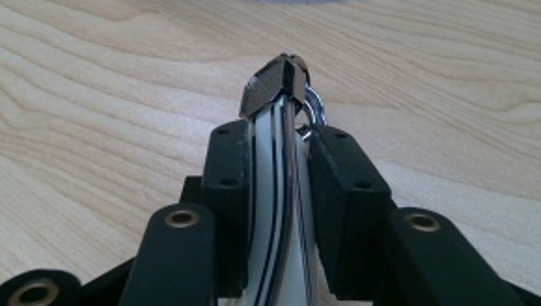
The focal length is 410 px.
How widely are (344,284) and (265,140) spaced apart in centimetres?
3.8

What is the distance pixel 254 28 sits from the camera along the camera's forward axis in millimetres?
167

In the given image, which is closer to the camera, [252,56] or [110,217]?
[110,217]

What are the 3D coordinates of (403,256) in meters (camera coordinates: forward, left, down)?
(0.067, -0.021, 0.017)

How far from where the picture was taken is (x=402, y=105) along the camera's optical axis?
5.80 inches

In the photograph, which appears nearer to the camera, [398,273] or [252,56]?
[398,273]

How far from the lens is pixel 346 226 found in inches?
3.10

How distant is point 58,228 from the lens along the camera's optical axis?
127 millimetres

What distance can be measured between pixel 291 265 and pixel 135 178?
7.0cm

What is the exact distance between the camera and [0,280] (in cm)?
11.9

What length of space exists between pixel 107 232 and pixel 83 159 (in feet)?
0.10

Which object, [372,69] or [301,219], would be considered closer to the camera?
[301,219]

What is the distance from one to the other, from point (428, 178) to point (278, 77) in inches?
2.31

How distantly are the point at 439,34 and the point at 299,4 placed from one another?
5.8 centimetres

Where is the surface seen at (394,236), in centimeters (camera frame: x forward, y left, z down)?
(7.1, -2.1, 1.4)

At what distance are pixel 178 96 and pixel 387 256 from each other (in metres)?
0.10

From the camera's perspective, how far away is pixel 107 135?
143 millimetres

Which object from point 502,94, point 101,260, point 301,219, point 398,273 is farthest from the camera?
point 502,94

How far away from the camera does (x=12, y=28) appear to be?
0.17m

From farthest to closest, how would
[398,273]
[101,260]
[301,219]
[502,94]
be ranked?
[502,94] > [101,260] > [301,219] > [398,273]

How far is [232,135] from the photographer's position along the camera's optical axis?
98mm

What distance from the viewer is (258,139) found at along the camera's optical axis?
0.10 m

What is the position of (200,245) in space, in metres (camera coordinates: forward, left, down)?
(0.066, 0.011, 0.015)
